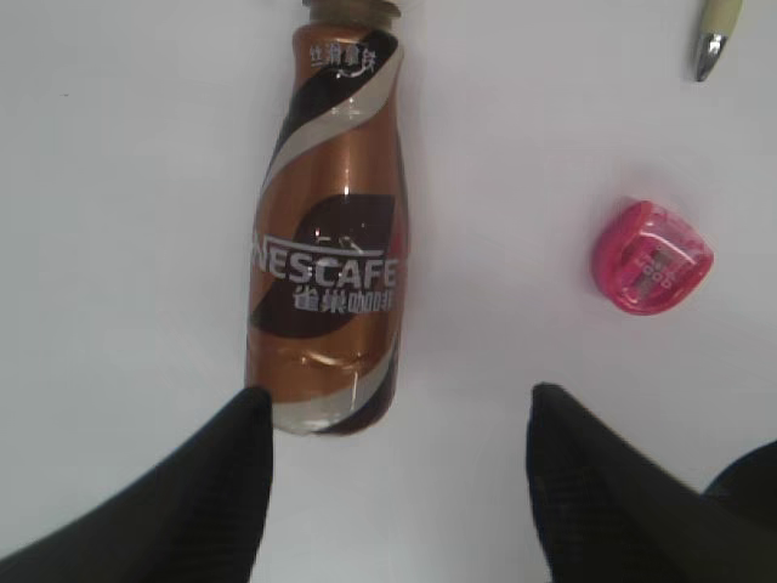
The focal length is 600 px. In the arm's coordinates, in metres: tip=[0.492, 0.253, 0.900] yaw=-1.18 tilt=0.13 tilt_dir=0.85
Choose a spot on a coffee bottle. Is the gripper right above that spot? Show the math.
Coffee bottle: at (330, 225)
Spot straight below the gripper: (414, 269)
Gap right in the picture ≈ -0.025 m
Gap up in the picture ≈ 0.028 m
Picture right, in the arm's axes = (cos(yaw), sin(yaw)) = (cos(-1.18), sin(-1.18)) = (0.381, -0.925)
Picture up, in the arm's axes = (-sin(yaw), cos(yaw)) = (0.925, 0.381)
Move = gap right × picture right + gap up × picture up = -0.025 × (0.381, -0.925) + 0.028 × (0.925, 0.381) = (0.016, 0.034) m
New position = tip + move = (0.492, 0.253) + (0.016, 0.034) = (0.508, 0.287) m
Length of the move = √(0.016² + 0.034²) = 0.038 m
Lined up (within 0.02 m)? 0.038 ≥ 0.02, so no
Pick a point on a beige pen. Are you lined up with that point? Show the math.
Beige pen: at (724, 18)
Spot straight below the gripper: (414, 269)
Gap right in the picture ≈ 0.108 m
Gap up in the picture ≈ 0.095 m
Picture right, in the arm's axes = (cos(yaw), sin(yaw)) = (cos(-1.18), sin(-1.18)) = (0.381, -0.925)
Picture up, in the arm's axes = (-sin(yaw), cos(yaw)) = (0.925, 0.381)
Move = gap right × picture right + gap up × picture up = 0.108 × (0.381, -0.925) + 0.095 × (0.925, 0.381) = (0.129, -0.064) m
New position = tip + move = (0.492, 0.253) + (0.129, -0.064) = (0.621, 0.189) m
Length of the move = √(0.129² + (-0.064)²) = 0.144 m
Lined up (within 0.02 m)? 0.144 ≥ 0.02, so no
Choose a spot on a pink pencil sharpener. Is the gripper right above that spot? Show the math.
Pink pencil sharpener: at (651, 258)
Spot straight below the gripper: (414, 269)
Gap right in the picture ≈ 0.089 m
Gap up in the picture ≈ 0.010 m
Picture right, in the arm's axes = (cos(yaw), sin(yaw)) = (cos(-1.18), sin(-1.18)) = (0.381, -0.925)
Picture up, in the arm's axes = (-sin(yaw), cos(yaw)) = (0.925, 0.381)
Move = gap right × picture right + gap up × picture up = 0.089 × (0.381, -0.925) + 0.010 × (0.925, 0.381) = (0.043, -0.079) m
New position = tip + move = (0.492, 0.253) + (0.043, -0.079) = (0.535, 0.174) m
Length of the move = √(0.043² + (-0.079)²) = 0.090 m
Lined up (within 0.02 m)? 0.090 ≥ 0.02, so no
